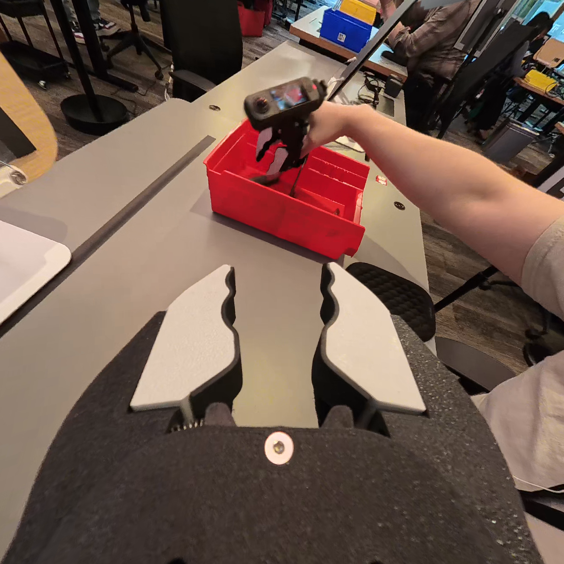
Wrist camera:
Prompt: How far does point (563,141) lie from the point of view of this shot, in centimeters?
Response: 376 centimeters.

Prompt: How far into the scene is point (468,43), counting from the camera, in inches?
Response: 48 inches.

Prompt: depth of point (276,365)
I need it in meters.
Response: 0.33 meters.

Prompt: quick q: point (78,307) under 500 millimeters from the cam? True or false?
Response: True.

